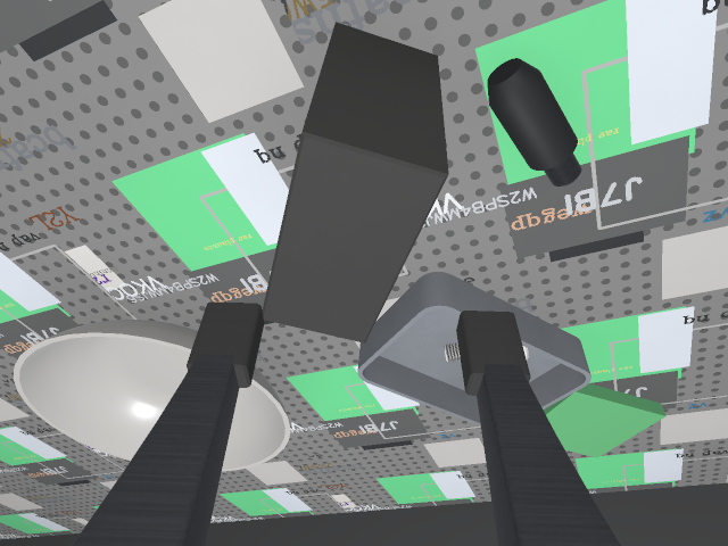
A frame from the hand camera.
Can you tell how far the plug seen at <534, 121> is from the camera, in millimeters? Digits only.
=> 161
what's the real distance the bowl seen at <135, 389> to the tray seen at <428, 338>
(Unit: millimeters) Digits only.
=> 197
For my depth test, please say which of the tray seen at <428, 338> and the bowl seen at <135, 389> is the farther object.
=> bowl
